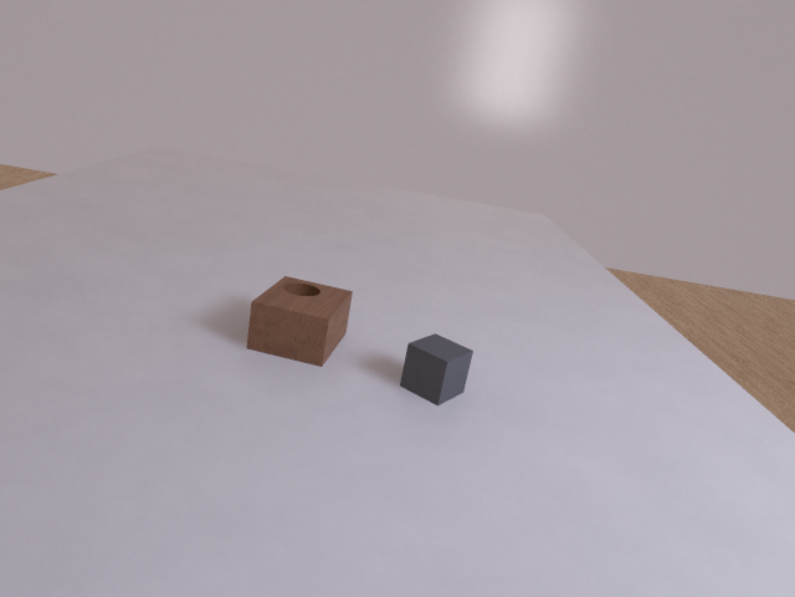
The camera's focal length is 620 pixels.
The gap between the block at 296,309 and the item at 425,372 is 61 mm.
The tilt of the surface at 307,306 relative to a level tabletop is 0°.
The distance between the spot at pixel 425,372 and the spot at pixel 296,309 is 109 mm.
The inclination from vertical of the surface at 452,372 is 0°.
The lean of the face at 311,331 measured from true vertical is 0°.
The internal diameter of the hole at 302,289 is 31 mm.
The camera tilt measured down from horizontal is 19°.
